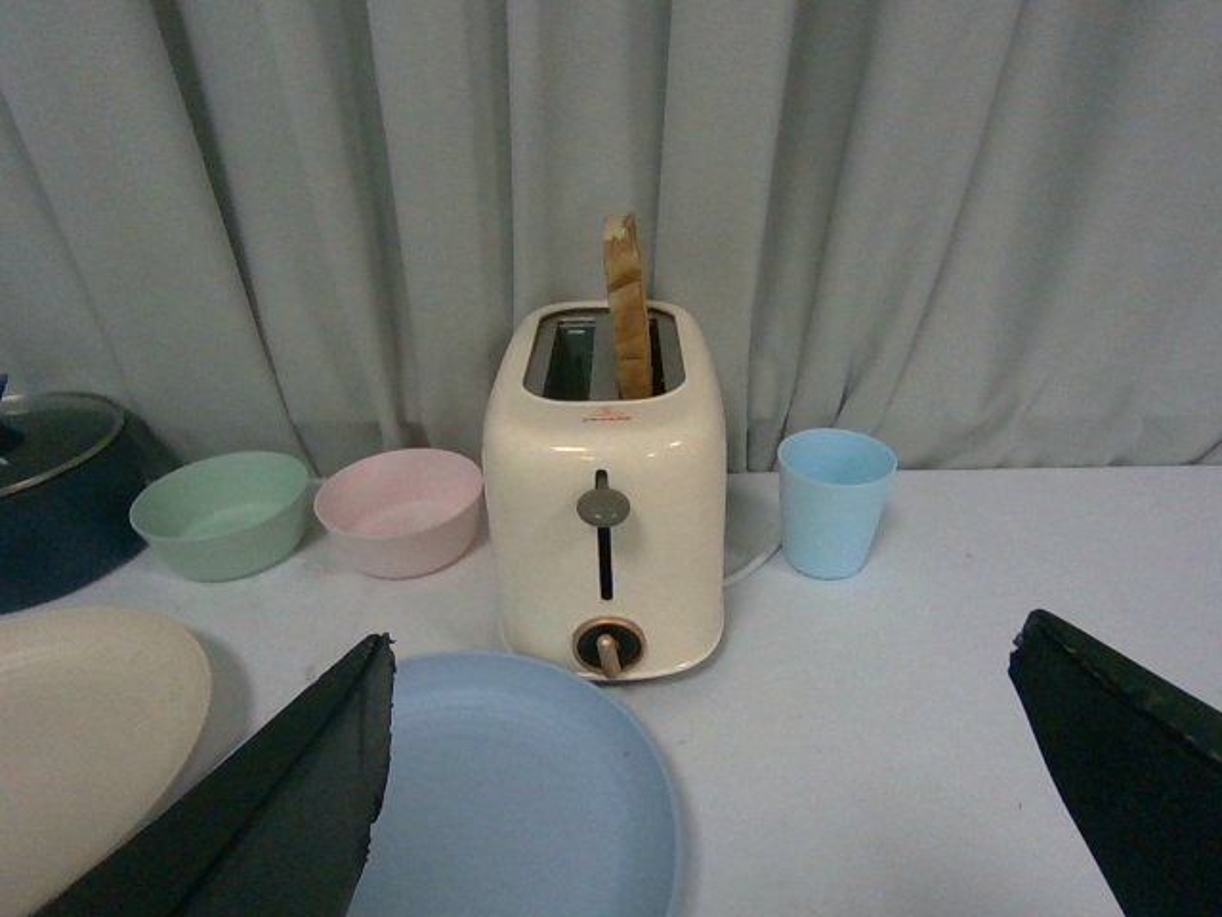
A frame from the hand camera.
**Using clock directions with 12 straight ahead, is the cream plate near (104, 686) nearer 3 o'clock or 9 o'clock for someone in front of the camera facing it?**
3 o'clock

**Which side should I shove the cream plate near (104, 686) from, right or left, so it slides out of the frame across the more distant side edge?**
left

